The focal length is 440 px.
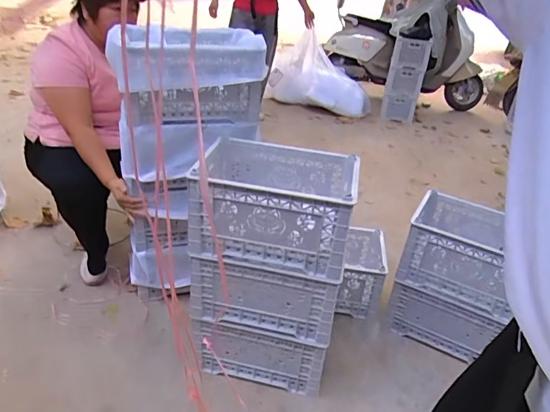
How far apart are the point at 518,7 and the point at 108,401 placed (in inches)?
54.60

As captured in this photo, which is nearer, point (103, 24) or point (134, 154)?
point (134, 154)

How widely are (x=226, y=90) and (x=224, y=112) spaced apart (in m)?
0.068

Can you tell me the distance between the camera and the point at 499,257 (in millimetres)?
1293

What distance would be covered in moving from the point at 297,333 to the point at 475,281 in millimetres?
591

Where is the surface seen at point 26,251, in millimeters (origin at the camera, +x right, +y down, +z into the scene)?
(-1029, 189, 1808)

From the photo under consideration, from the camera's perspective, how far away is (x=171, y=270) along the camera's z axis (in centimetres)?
158.3

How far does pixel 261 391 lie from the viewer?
1.329 meters

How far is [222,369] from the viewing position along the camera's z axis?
1.358 metres

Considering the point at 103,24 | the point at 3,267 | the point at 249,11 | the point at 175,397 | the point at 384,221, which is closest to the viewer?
the point at 175,397

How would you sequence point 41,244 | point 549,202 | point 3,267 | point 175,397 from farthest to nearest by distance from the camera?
point 41,244 → point 3,267 → point 175,397 → point 549,202

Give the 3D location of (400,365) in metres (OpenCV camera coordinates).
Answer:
(0.419, 0.533, 1.458)

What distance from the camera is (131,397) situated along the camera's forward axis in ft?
4.308

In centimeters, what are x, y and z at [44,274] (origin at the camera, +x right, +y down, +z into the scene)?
(-88.5, 26.4, 168.0)

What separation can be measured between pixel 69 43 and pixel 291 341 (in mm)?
1193

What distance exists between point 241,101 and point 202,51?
185mm

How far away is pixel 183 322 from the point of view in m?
1.536

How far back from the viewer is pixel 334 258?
42.70 inches

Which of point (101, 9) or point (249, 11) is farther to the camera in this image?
point (249, 11)

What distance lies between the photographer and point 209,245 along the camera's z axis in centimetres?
115.2

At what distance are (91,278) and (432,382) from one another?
1.265m

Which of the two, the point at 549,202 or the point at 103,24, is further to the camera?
the point at 103,24

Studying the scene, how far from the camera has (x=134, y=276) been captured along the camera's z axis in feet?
5.121
